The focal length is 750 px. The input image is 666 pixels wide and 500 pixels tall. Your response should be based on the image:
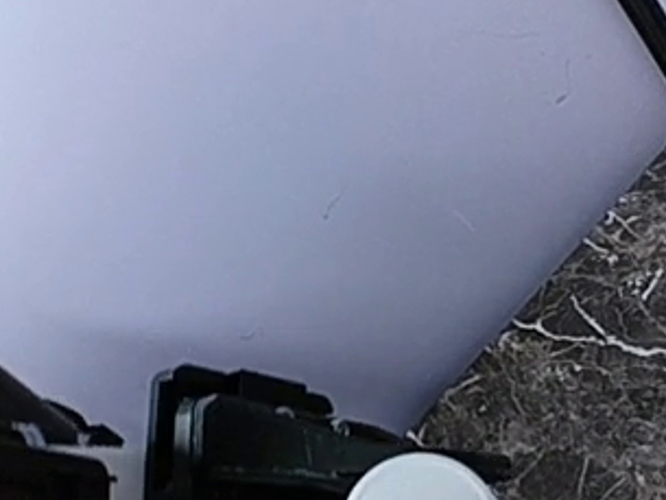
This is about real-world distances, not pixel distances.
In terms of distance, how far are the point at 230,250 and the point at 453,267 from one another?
24.0 cm

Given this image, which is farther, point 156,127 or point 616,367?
point 156,127

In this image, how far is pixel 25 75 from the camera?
62.2 centimetres

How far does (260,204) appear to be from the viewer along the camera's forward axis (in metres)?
0.71

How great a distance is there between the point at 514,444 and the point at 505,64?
39.2 cm

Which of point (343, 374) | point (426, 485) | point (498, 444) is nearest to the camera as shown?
point (426, 485)

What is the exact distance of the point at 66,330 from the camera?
0.68m

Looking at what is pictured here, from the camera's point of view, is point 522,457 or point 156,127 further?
point 156,127

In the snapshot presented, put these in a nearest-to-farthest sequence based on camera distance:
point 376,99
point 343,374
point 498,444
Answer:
point 498,444 → point 376,99 → point 343,374

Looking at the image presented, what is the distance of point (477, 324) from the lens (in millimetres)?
814

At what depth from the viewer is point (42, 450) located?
0.15 m

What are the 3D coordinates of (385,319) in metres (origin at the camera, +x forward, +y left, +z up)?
(0.781, -0.055, -0.073)

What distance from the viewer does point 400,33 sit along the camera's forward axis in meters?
0.72

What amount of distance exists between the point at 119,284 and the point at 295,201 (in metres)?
0.19

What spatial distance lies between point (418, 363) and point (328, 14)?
0.38 metres

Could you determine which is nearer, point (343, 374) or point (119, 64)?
point (119, 64)

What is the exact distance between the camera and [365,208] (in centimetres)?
74.9

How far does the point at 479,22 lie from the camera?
2.443 ft

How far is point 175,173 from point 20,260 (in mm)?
165

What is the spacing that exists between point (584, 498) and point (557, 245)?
35.5cm

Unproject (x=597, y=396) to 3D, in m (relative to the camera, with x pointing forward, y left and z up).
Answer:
(0.609, -0.228, -0.125)

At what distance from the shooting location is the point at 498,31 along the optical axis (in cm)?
75.3

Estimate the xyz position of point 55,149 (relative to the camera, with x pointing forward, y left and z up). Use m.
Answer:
(0.645, 0.251, 0.093)
